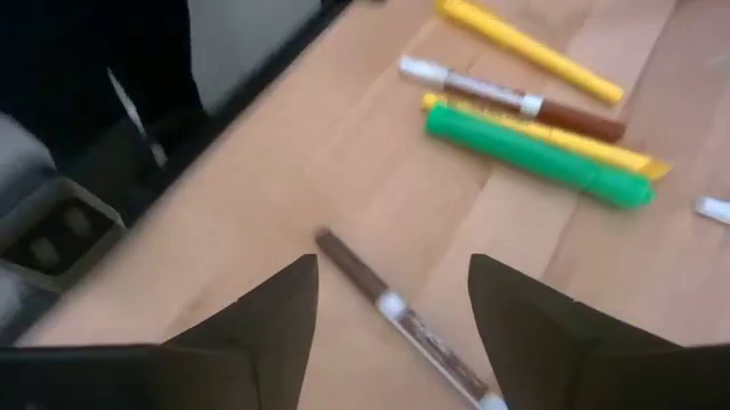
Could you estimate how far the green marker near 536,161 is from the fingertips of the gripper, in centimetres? 12.8 cm
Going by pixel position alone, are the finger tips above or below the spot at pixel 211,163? below
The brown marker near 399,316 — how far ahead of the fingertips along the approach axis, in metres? 0.044 m
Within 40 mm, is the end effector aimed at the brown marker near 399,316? no
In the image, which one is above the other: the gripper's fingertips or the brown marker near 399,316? the gripper's fingertips
